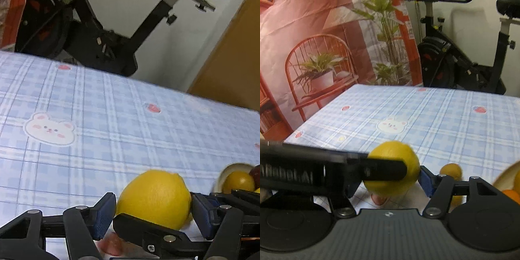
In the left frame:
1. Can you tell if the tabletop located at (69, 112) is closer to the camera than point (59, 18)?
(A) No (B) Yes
B
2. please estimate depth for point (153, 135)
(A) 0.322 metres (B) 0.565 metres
A
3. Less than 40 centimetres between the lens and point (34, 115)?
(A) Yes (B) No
A
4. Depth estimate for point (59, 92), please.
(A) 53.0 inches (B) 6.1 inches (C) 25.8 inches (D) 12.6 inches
D
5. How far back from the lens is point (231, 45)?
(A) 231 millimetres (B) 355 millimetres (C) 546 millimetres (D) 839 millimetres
C
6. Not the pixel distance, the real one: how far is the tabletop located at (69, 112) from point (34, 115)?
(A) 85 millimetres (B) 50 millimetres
B
